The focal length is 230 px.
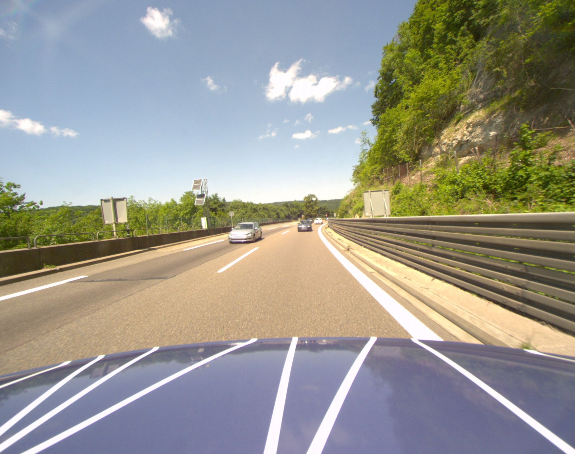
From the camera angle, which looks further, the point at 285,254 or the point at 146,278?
the point at 285,254

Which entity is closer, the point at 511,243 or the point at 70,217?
the point at 511,243

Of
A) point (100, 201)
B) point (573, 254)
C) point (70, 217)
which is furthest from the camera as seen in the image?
point (70, 217)

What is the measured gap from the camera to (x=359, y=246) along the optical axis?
1179 centimetres

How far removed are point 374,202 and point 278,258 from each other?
5.48m

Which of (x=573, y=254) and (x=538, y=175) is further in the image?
(x=538, y=175)

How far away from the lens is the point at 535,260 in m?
2.62

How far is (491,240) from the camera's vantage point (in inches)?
127

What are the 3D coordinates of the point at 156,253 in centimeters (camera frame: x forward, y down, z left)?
(1291, 143, 709)

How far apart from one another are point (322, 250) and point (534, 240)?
9.47m

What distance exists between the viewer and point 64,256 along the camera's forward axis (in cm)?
888

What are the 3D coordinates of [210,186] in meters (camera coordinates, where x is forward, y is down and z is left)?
(26.53, -4.65, 8.75)

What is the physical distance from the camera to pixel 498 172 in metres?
7.56

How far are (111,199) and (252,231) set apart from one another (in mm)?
7927

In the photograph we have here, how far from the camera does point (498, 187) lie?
838cm

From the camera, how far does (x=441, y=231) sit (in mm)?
4534

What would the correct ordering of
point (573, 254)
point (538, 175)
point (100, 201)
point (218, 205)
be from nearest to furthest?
point (573, 254), point (538, 175), point (100, 201), point (218, 205)

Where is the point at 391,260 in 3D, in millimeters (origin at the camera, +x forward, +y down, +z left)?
(7208, 1046, -3288)

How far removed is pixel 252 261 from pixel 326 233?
15.5 meters

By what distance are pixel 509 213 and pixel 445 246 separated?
3.80 m

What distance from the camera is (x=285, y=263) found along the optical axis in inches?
345

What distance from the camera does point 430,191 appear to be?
13757 mm

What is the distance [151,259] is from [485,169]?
48.8 feet
